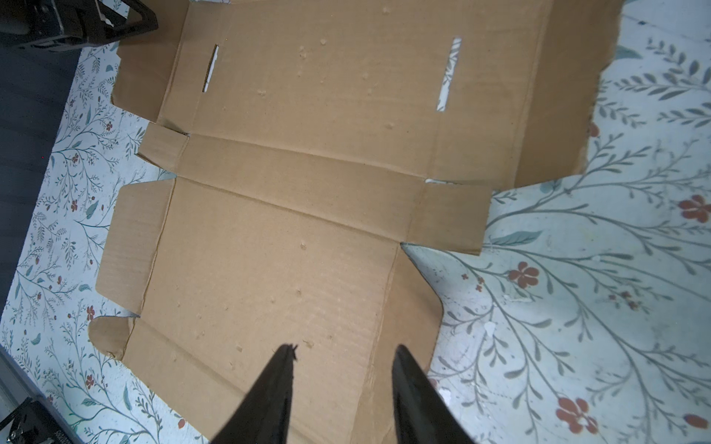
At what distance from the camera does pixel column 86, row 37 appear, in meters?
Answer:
0.217 meters
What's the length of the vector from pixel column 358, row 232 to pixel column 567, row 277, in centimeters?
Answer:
13.7 centimeters
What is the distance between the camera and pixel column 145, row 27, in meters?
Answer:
0.269 meters
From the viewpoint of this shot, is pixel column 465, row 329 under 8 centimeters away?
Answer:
nope
